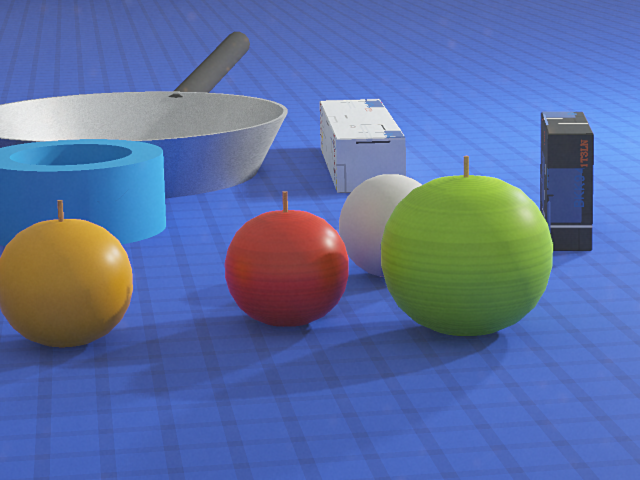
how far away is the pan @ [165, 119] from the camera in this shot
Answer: about 1.34 m
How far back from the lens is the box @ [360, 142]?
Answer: about 1.15 m
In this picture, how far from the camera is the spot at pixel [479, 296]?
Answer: about 0.78 m
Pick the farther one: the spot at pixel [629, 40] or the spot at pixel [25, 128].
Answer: the spot at pixel [629, 40]
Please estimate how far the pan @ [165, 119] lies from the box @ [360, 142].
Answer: about 0.24 m
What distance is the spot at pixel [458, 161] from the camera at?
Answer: about 1.27 m
